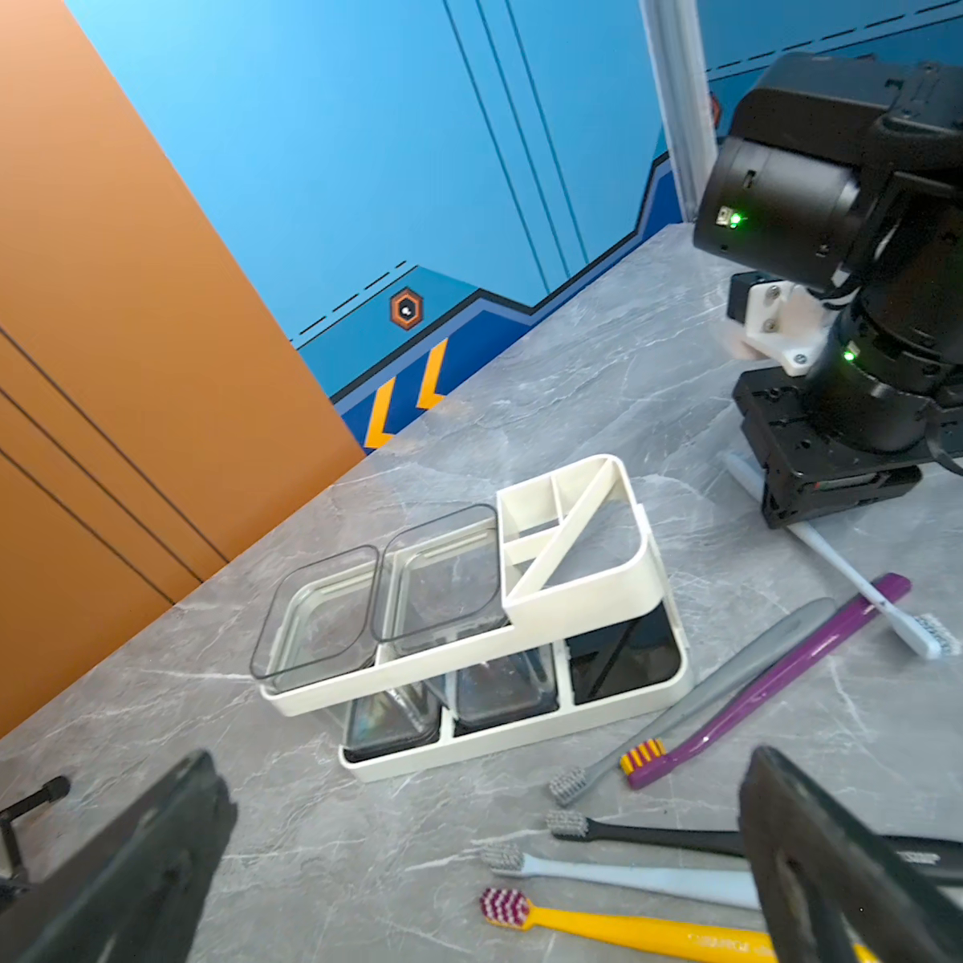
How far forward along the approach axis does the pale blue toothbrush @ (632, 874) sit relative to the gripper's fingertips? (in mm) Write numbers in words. eighty-three millimetres
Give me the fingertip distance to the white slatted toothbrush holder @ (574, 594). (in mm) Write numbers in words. one hundred fifty-seven millimetres
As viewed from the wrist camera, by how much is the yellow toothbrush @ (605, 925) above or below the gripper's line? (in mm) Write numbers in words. one hundred ninety-two millimetres down
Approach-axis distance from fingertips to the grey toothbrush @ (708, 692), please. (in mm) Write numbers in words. one hundred forty-nine millimetres
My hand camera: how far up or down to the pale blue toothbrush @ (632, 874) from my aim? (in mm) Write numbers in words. one hundred eighty-three millimetres down
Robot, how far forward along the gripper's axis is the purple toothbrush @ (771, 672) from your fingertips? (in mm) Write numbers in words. one hundred forty-seven millimetres
